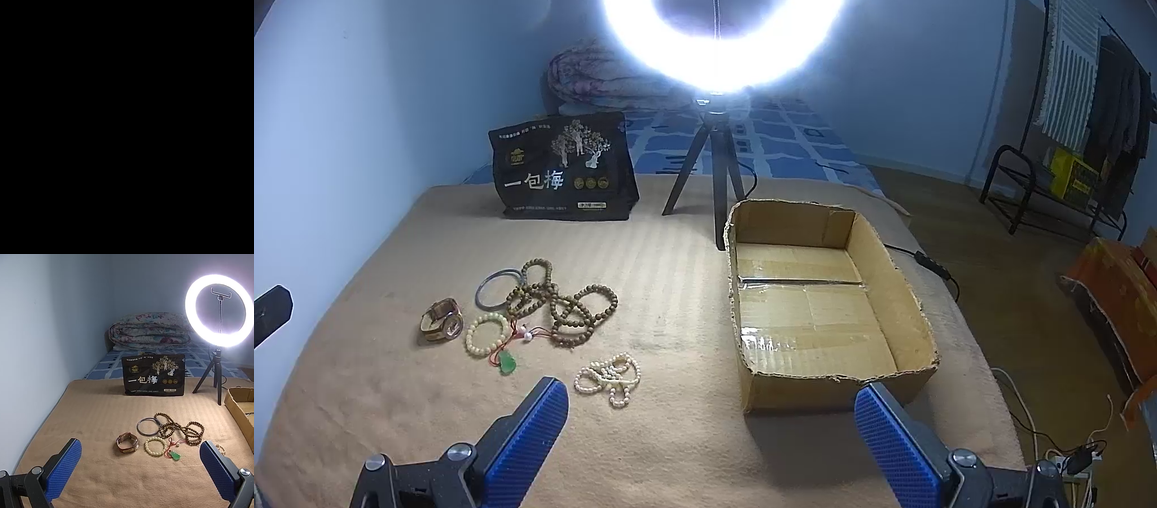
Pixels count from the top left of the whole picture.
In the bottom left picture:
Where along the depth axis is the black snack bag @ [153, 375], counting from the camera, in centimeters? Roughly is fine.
The black snack bag @ [153, 375] sits about 54 cm away.
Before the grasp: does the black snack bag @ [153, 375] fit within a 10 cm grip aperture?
no
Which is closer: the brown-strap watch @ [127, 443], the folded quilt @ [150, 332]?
Closer: the brown-strap watch
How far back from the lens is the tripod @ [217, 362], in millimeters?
Approximately 461 mm.
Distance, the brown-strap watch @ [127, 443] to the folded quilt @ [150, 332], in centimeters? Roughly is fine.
Around 101 cm, point to point.
